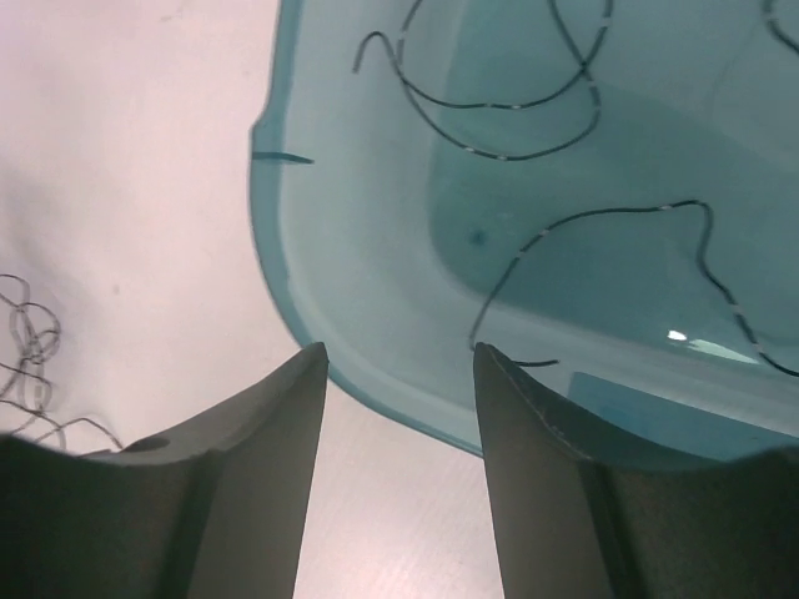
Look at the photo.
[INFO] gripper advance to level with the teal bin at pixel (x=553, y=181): 92 millimeters
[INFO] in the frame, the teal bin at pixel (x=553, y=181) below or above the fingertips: Above
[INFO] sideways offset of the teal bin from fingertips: Right 67 millimeters
